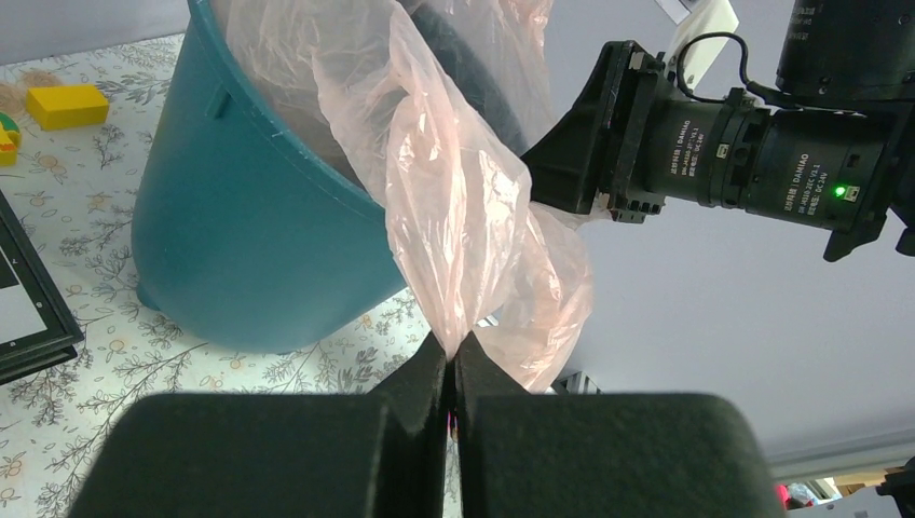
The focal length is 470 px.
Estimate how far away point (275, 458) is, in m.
0.032
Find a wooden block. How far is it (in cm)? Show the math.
Pixel: (65, 107)
Opposite edges: (65, 85), (69, 127)
Apparent size = sqrt((69 - 65)**2 + (127 - 85)**2) = 42 px
Physical size ~ 3.6 cm
Depth = focal length * physical size / apparent size = 470 * 3.6 / 42 = 40.3 cm
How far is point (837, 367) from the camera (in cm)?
61.2
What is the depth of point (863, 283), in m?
0.540
